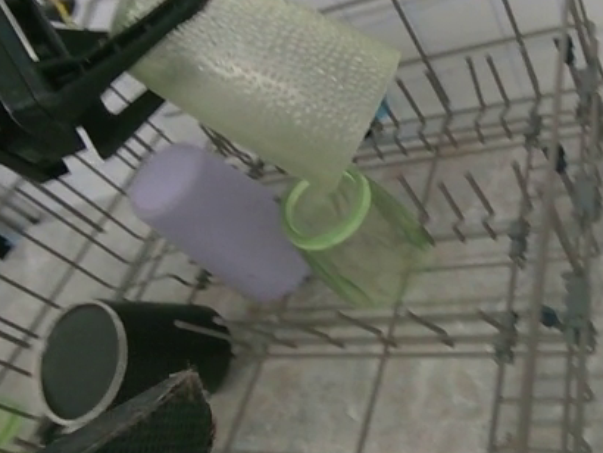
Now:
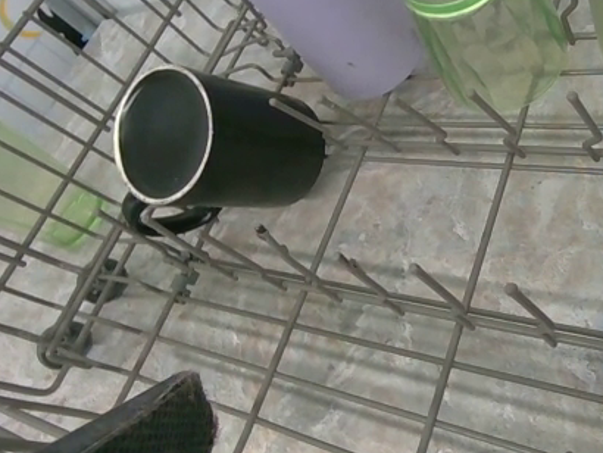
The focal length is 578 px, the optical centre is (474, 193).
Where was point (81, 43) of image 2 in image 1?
[4, 250]
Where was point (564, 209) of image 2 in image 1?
[437, 386]
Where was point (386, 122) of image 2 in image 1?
[289, 316]
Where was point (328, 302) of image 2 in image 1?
out of view
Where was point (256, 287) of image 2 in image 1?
out of view
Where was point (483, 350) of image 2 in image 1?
out of view
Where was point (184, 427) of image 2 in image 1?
on the gripper
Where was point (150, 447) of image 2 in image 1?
on the gripper
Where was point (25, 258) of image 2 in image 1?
out of view
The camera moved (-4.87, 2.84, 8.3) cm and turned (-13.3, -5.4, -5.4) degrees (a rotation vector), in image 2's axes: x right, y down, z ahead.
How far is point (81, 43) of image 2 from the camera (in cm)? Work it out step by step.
Match in image 1: (4, 250)
Lens distortion: too large to triangulate
Depth ≈ 78.5 cm
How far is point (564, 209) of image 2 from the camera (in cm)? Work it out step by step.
Match in image 1: (437, 386)
Lens distortion: small
Corrected for the turn = (437, 386) rotated by (13.3, 5.4, 5.4) degrees = (481, 243)
Parallax in x = 481 - 564 = -83 px
Pixels from centre = 481 - 474 = 7 px
Depth = (focal length × move right - pixels from centre × move ahead) / parallax = (578 × (-4.87) - 7 × 8.3) / (-83) = (-2814.86 - 58.1) / (-83) = -2872.96 / (-83) = 34.6 cm
